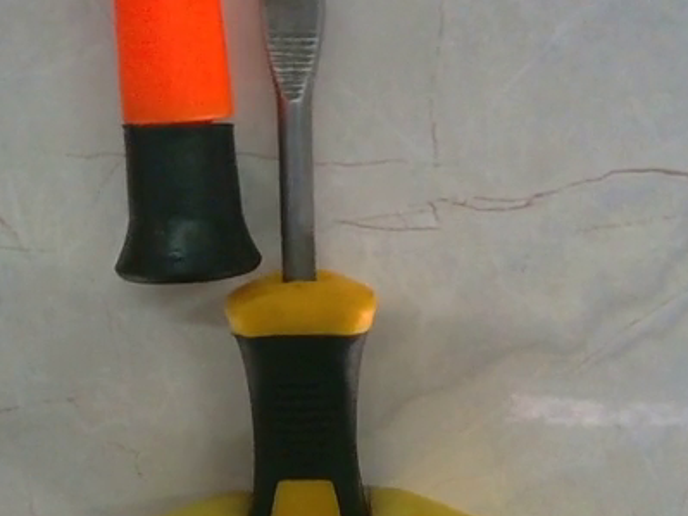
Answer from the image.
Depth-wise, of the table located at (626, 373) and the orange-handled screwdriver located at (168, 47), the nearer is the orange-handled screwdriver.
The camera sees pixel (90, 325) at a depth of 0.084 m.
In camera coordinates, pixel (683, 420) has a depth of 0.091 m.
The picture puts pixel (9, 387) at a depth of 0.086 m.
